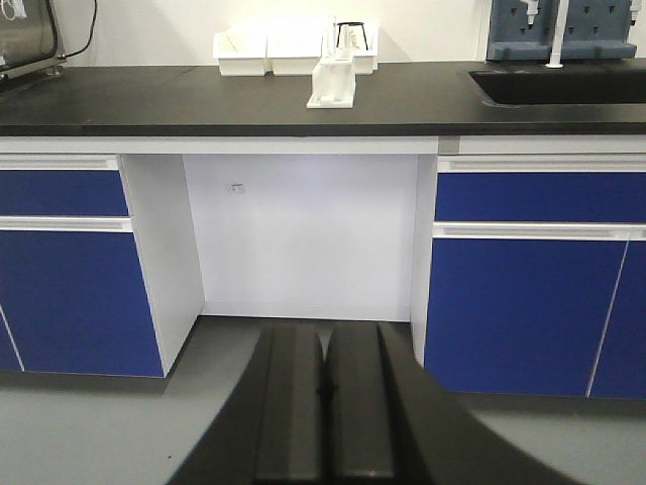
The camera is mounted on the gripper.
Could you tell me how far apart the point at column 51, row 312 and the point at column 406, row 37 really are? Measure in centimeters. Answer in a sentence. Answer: Measured point to point, the point at column 51, row 312 and the point at column 406, row 37 are 127.0 cm apart.
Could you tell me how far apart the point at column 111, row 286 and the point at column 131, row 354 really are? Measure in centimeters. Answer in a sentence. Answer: Measured point to point, the point at column 111, row 286 and the point at column 131, row 354 are 20.3 cm apart.
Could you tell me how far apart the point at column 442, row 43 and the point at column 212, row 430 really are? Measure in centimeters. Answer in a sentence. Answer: Measured point to point, the point at column 442, row 43 and the point at column 212, row 430 are 165.4 cm apart.
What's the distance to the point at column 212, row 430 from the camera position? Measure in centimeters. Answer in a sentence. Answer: The point at column 212, row 430 is at a depth of 7.6 cm.
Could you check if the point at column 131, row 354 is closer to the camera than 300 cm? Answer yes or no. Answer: Yes.
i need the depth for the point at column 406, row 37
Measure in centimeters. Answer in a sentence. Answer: The z-distance from the camera to the point at column 406, row 37 is 157.3 cm.
